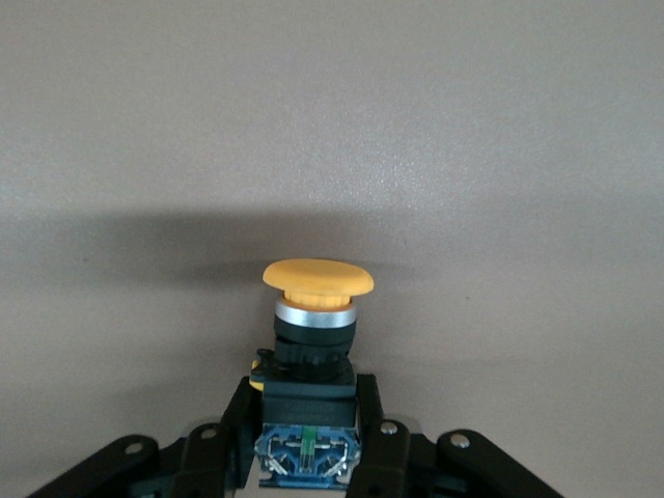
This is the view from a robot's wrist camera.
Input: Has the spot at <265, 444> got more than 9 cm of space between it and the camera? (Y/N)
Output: Y
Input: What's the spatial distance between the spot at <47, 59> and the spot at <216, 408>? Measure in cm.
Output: approx. 15.2 cm
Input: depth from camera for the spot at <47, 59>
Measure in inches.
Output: approx. 5.9 in
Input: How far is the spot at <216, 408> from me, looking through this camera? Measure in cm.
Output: approx. 16.9 cm
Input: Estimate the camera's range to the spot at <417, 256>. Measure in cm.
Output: approx. 16.8 cm
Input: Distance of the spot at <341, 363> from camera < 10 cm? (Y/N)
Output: N
